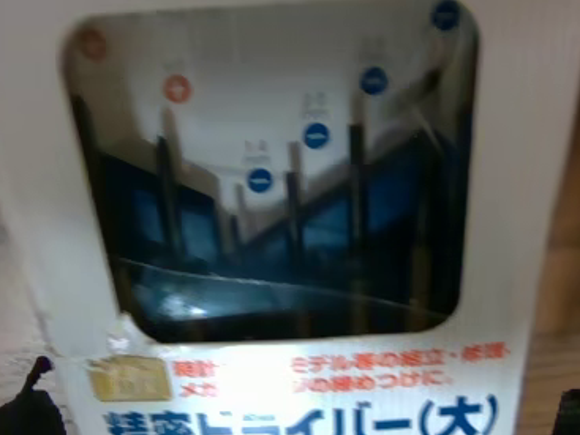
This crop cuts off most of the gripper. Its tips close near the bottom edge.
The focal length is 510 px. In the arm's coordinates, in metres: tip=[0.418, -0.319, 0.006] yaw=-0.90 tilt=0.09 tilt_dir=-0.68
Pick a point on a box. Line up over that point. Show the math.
Box: pixel (274, 128)
Going straight down, the gripper lands at: (302, 433)
Gap right in the image ≈ -0.004 m
Gap up in the image ≈ 0.054 m
Image right, in the arm's axes = (cos(yaw), sin(yaw)) = (cos(-0.90), sin(-0.90)) = (0.622, -0.783)
Image up, in the arm's axes = (-sin(yaw), cos(yaw)) = (0.783, 0.622)
Move = gap right × image right + gap up × image up = -0.004 × (0.622, -0.783) + 0.054 × (0.783, 0.622) = (0.040, 0.037) m
Target = tip + move = (0.418, -0.319) + (0.040, 0.037) = (0.458, -0.282) m
Distance to move = √(0.040² + 0.037²) = 0.054 m
Lined up before moving (within 0.02 m)? 0.054 ≥ 0.02, so no
